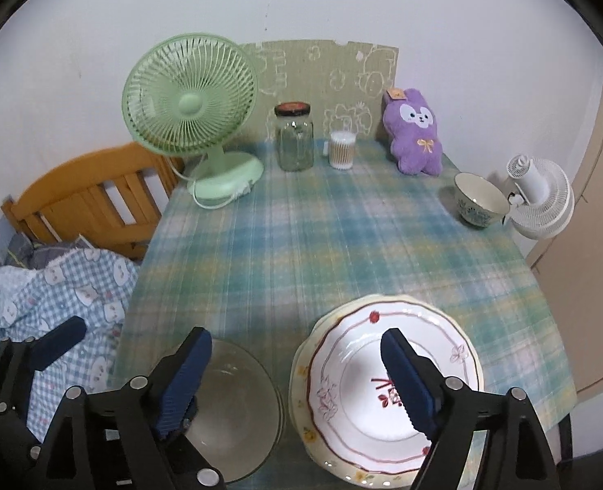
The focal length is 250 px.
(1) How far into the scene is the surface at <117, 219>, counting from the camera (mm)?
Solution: 684mm
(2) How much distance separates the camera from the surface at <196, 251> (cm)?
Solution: 37.9cm
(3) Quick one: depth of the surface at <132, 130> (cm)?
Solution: 29.9cm
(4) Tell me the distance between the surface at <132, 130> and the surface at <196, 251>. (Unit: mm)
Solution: 230mm
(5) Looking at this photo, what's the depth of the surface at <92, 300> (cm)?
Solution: 54.4cm
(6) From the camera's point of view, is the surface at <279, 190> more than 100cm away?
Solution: No
